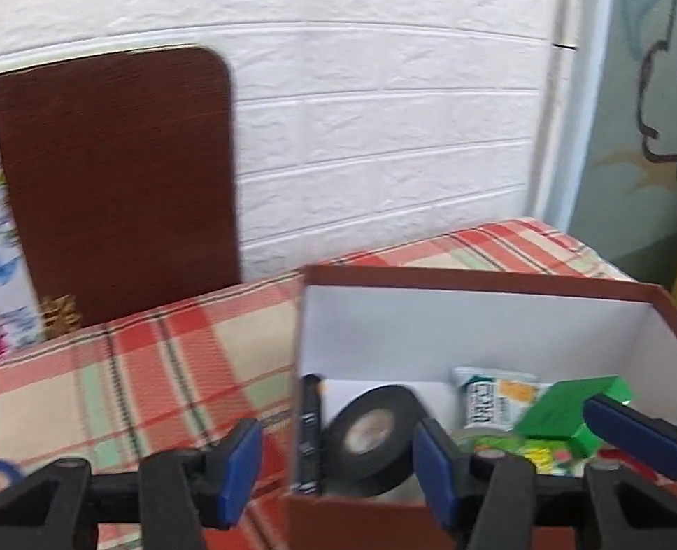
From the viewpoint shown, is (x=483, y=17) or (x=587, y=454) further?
(x=483, y=17)

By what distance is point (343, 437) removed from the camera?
1.026 ft

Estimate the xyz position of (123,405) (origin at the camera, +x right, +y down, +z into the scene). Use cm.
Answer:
(-15.8, 9.4, 35.3)

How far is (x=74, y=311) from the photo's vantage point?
1.388 ft

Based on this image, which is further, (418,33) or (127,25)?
(418,33)

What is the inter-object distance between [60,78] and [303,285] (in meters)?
0.25

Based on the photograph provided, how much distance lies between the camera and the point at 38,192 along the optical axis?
0.36m

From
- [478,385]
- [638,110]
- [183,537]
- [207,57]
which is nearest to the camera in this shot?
[183,537]

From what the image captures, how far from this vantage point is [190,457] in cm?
9.7

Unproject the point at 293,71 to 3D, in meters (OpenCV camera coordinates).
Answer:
(-0.042, -0.192, 0.465)

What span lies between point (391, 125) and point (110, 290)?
0.34 meters

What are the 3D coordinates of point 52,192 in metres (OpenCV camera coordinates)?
(-0.228, -0.069, 0.370)

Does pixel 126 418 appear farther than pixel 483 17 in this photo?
No

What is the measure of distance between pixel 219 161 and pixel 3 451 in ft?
0.97

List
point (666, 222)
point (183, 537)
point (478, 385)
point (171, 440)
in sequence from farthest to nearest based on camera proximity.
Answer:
point (666, 222), point (478, 385), point (171, 440), point (183, 537)

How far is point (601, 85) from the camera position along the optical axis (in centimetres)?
69.6

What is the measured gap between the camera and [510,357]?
1.251 ft

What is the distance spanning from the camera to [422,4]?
0.50 metres

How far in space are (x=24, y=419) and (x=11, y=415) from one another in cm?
1.4

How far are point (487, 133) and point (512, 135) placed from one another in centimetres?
5.4

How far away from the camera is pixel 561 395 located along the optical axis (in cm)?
32.0

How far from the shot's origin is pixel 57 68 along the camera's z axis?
33.4 centimetres

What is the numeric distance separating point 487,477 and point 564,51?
0.70 metres
